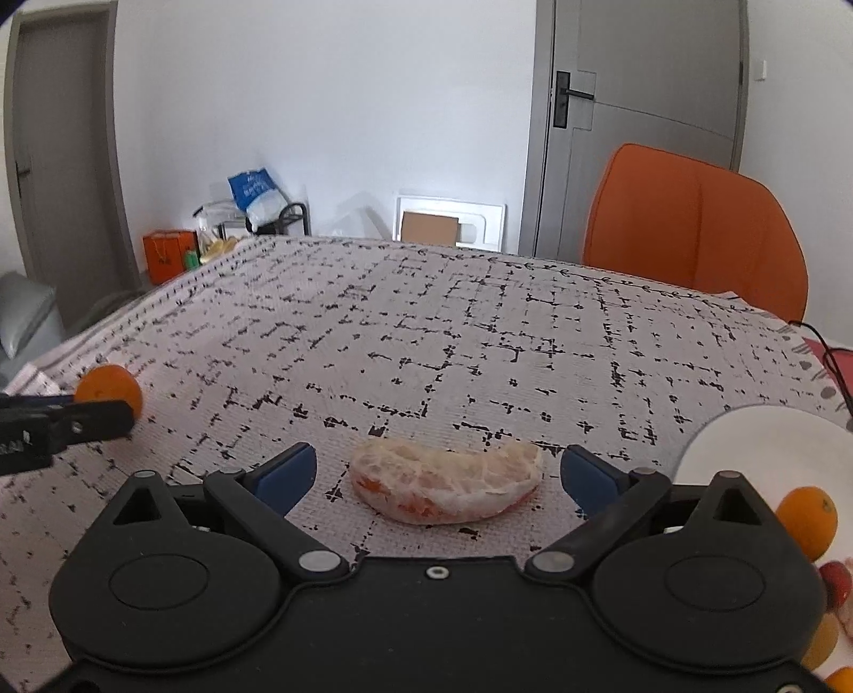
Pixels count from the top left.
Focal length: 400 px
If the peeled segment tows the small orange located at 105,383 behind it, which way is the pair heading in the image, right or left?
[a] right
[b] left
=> [a]
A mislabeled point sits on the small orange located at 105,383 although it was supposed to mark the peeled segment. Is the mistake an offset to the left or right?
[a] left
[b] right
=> [a]
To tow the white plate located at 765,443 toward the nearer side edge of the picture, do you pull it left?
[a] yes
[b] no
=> [b]
